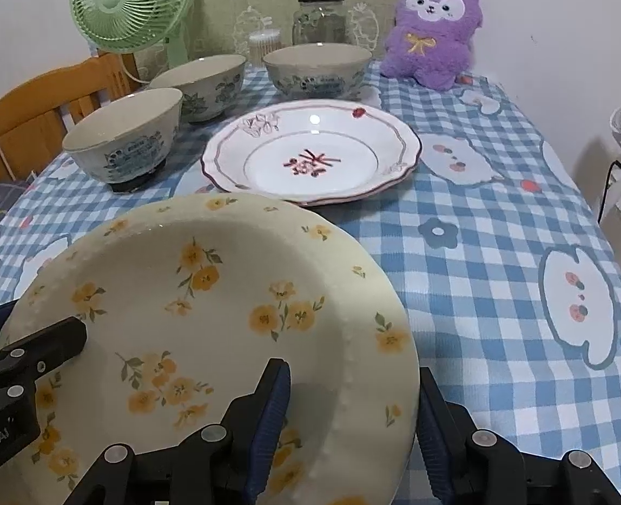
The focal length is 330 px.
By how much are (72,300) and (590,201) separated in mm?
979

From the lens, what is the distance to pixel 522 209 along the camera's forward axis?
23.9 centimetres

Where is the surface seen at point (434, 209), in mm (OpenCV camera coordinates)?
(94, -34, 242)

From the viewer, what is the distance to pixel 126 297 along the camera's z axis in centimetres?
16.2

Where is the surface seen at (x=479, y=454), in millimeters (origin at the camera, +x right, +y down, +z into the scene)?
(39, 48, 61)

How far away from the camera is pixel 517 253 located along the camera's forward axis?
20.9 centimetres

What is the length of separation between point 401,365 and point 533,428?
101 millimetres

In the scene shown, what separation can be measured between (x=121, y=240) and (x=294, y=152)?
0.180 m

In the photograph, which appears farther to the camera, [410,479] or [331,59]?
[331,59]

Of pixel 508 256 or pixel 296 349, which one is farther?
pixel 508 256

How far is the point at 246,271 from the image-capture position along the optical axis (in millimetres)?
162

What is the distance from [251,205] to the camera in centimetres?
17.3

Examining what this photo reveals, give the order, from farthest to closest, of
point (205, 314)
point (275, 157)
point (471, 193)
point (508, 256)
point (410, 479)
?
1. point (275, 157)
2. point (471, 193)
3. point (508, 256)
4. point (205, 314)
5. point (410, 479)

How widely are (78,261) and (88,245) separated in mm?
12

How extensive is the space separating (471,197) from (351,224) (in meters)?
0.108

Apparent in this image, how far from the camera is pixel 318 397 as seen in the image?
0.107 metres

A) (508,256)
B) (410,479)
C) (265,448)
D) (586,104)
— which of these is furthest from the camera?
(586,104)

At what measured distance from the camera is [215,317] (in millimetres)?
156

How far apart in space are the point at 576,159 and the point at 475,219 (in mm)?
612

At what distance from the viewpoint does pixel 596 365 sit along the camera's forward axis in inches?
5.54

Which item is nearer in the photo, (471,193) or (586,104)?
(471,193)

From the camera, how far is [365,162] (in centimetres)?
28.0

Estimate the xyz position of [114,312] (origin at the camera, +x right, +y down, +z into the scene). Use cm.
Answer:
(-10.7, 2.9, 15.7)
